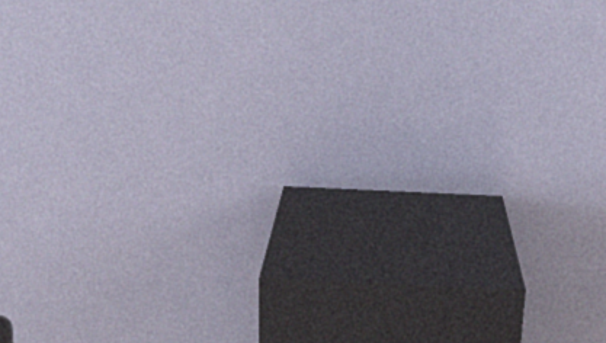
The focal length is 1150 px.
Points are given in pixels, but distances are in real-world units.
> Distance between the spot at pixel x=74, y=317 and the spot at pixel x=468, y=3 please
12 cm
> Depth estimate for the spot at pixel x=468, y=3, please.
24 cm
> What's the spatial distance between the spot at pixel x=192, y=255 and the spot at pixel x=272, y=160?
3 cm
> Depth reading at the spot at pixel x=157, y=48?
25 cm
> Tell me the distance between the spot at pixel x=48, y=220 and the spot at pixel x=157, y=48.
5 cm
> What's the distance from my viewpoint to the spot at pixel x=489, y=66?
25 cm
